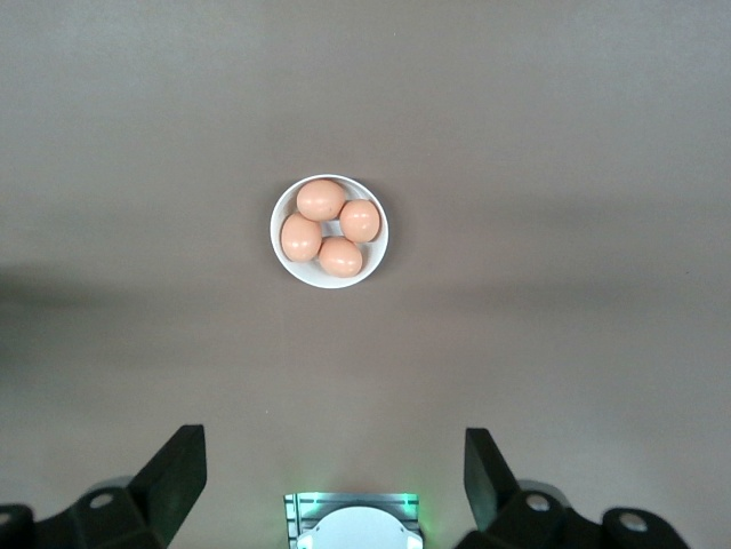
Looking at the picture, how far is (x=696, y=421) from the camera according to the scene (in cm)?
58.3

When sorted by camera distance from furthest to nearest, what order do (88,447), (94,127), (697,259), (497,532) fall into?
(88,447)
(697,259)
(94,127)
(497,532)

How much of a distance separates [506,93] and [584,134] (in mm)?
94

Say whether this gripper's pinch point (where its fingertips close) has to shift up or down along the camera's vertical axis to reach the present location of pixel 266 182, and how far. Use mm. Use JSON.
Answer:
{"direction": "up", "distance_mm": 161}

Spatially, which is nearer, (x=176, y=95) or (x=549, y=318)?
(x=176, y=95)

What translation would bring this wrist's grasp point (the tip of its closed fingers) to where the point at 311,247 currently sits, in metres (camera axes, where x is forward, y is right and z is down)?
(0.290, -0.048, -0.089)

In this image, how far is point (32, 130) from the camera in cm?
45.9

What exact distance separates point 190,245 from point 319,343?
0.191m

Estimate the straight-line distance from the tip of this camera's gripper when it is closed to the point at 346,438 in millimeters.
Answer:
468

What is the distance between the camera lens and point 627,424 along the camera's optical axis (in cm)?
58.8

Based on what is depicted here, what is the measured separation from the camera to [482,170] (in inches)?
18.56

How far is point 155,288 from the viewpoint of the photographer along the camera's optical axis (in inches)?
20.63

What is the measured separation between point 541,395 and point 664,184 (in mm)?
289

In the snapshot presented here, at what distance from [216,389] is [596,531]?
545 mm

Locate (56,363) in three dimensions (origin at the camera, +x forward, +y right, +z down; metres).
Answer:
(0.562, -0.401, 0.111)

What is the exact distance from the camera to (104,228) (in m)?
0.497

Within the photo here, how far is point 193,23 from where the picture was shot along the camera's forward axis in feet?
1.384

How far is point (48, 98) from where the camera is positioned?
0.448 meters

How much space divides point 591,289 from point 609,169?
0.140 metres

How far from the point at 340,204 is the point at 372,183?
51 millimetres

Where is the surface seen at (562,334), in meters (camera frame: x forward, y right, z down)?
(0.543, 0.239, 0.072)

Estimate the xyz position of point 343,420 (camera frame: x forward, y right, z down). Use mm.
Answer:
(591, -34, 193)

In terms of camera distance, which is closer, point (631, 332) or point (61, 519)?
point (61, 519)

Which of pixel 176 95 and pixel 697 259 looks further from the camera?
pixel 697 259

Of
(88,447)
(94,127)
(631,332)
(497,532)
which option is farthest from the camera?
(88,447)

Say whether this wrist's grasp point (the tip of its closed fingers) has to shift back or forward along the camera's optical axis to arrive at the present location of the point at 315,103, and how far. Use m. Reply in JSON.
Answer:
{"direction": "forward", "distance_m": 0.284}

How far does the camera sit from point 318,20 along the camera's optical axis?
421 millimetres
